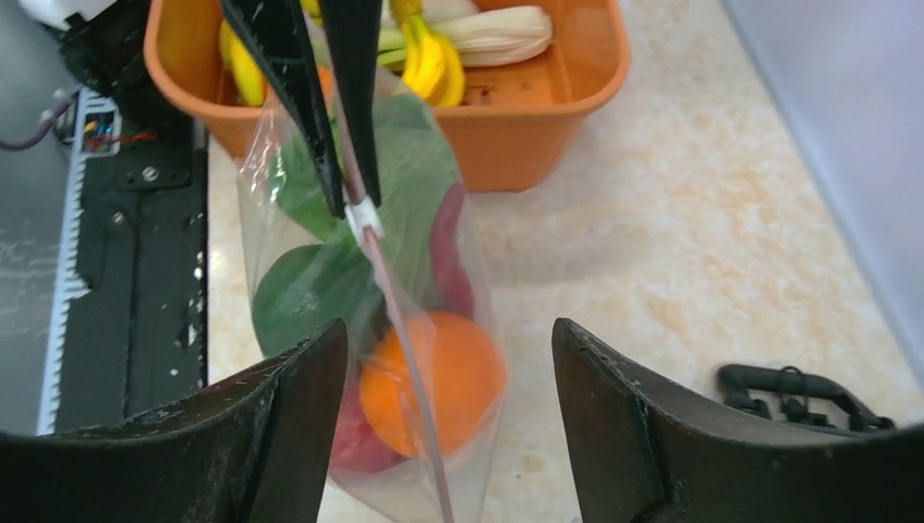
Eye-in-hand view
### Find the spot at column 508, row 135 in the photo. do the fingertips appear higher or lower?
lower

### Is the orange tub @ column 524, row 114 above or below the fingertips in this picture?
above

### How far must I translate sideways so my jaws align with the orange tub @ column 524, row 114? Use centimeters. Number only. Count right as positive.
5.2

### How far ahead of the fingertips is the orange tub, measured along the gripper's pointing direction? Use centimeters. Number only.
23.8

